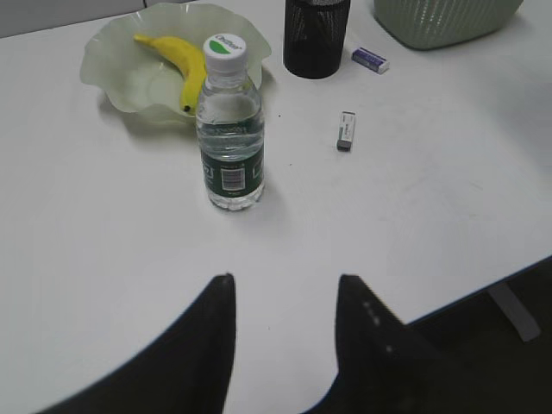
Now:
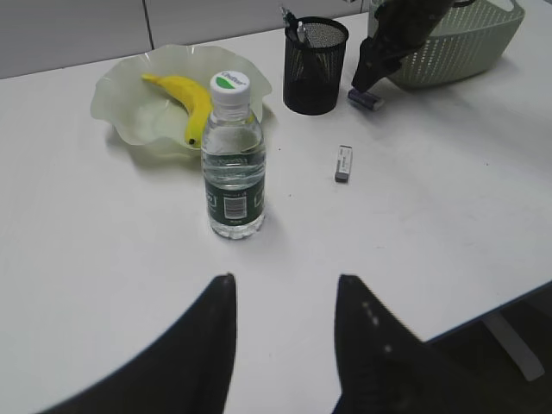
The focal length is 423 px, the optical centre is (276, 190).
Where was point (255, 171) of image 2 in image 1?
[254, 140]
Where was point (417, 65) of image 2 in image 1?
[425, 25]
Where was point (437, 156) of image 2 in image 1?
[444, 122]
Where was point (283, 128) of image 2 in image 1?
[283, 92]
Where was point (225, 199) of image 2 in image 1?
[222, 171]
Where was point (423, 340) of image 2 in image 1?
[428, 312]
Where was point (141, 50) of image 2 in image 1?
[132, 8]
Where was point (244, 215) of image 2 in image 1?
[242, 186]
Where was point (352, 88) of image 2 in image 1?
[356, 49]
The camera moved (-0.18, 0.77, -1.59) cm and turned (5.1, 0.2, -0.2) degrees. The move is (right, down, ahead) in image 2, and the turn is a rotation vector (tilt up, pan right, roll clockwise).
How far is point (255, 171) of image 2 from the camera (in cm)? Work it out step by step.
Same point in image 1: (254, 140)
Lens distortion: small
With the camera's turn undone = (254, 140) rotated by (-5.1, -0.2, 0.2) degrees = (253, 178)
Shift in y = 178 - 171 = 7 px, too small to triangulate
Estimated depth ≈ 37.2 cm
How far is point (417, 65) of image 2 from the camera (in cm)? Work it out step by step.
Same point in image 1: (425, 25)
Lens distortion: small
With the camera's turn undone = (425, 25) rotated by (-5.1, -0.2, 0.2) degrees = (419, 68)
Shift in y = 68 - 65 = 3 px, too small to triangulate
Estimated depth ≈ 58.8 cm
